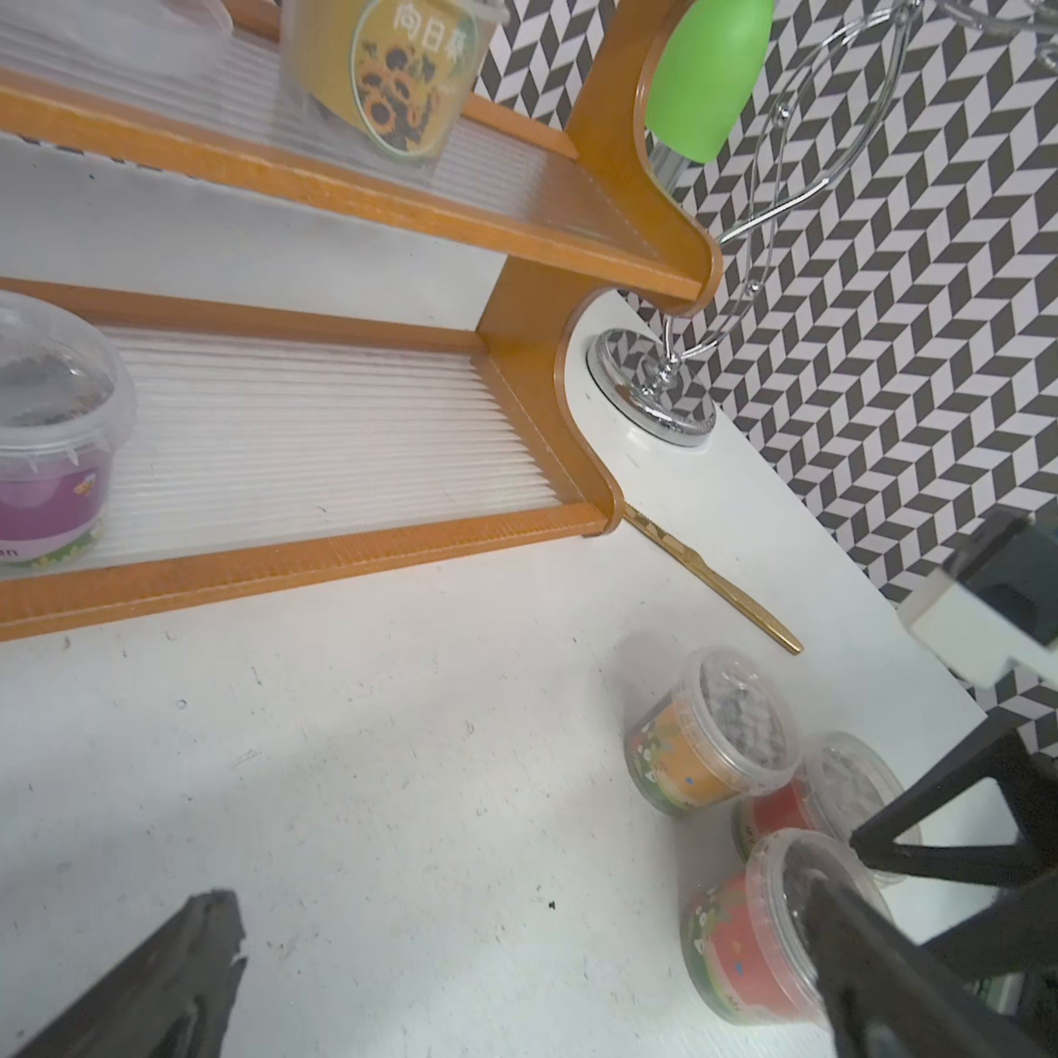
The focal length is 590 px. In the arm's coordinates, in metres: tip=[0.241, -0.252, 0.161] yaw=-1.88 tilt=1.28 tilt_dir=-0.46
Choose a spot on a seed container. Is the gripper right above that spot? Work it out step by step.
Seed container: at (737, 930)
Going straight down, the gripper lands at: (296, 1048)
Gap right in the picture ≈ 0.159 m
Gap up in the picture ≈ 0.040 m
Picture right, in the arm's axes = (cos(yaw), sin(yaw)) = (cos(-1.88), sin(-1.88)) = (-0.304, -0.953)
Picture up, in the arm's axes = (-sin(yaw), cos(yaw)) = (0.953, -0.304)
Move = gap right × picture right + gap up × picture up = 0.159 × (-0.304, -0.953) + 0.040 × (0.953, -0.304) = (-0.010, -0.164) m
Goal = tip + move = (0.241, -0.252) + (-0.010, -0.164) = (0.231, -0.416) m
Distance to move = √((-0.010)² + (-0.164)²) = 0.164 m
Lined up (within 0.02 m)? 0.164 ≥ 0.02, so no
